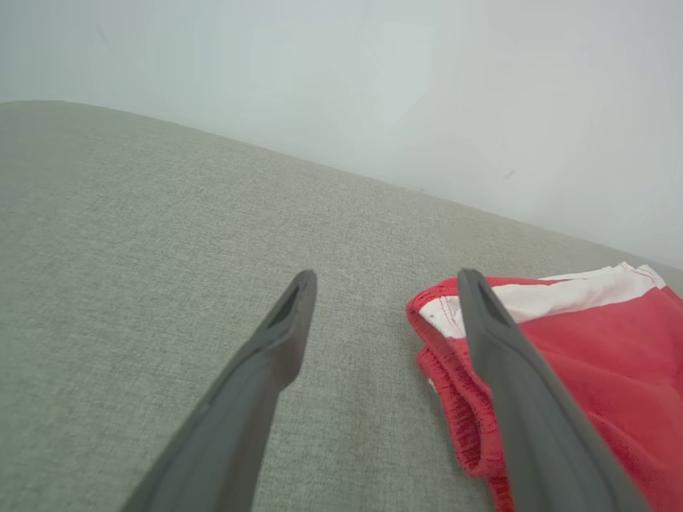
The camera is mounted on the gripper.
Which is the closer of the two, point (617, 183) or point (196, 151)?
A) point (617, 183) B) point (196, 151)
B)
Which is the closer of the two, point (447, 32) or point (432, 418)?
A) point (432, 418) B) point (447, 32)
A)
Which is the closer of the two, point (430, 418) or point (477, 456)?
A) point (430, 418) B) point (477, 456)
B)
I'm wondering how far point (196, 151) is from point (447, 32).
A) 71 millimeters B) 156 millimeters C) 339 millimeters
C)
